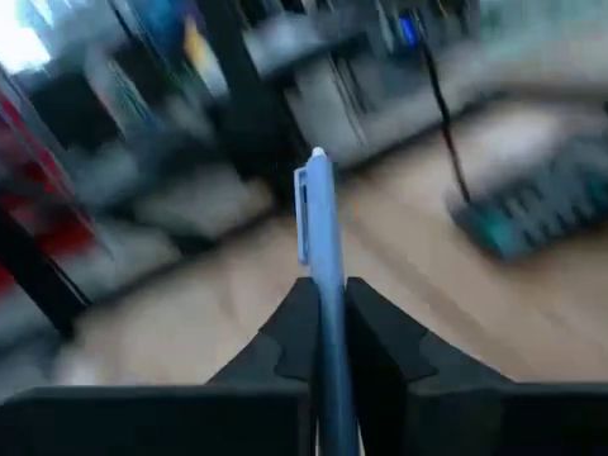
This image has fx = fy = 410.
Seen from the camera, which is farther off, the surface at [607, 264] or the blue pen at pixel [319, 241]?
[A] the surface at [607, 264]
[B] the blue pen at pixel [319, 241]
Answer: A
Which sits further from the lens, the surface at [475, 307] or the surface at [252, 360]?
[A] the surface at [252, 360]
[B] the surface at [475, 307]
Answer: B
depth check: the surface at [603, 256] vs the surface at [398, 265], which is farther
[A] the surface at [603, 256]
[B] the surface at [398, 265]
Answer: B
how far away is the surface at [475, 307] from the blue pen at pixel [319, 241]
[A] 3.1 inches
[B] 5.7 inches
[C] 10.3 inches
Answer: C
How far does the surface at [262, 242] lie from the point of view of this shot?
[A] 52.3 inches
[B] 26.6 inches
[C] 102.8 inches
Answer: B
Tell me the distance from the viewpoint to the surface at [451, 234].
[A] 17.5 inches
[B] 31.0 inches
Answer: A
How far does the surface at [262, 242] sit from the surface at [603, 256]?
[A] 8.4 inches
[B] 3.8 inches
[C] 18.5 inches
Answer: C
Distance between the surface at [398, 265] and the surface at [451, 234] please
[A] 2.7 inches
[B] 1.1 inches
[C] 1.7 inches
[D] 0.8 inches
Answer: A
